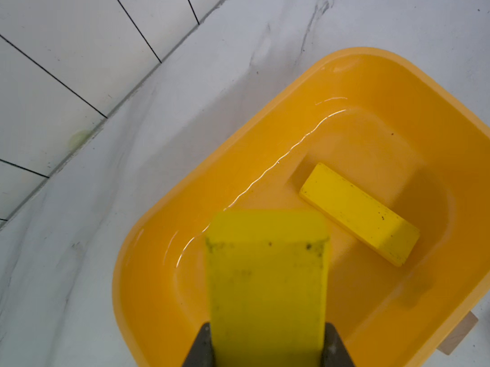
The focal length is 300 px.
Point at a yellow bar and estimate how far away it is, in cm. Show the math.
Location: (267, 249)
Edge pixels: (210, 322), (324, 322)
Span in the image = 324 − 210 = 114 px
True span ≈ 2.8 cm
Distance from the camera = focal length × true span ÷ span in the image = 300 × 2.8 ÷ 114 = 7.4 cm
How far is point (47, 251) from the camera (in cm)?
25.8
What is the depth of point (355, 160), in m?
0.251
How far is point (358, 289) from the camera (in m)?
0.226
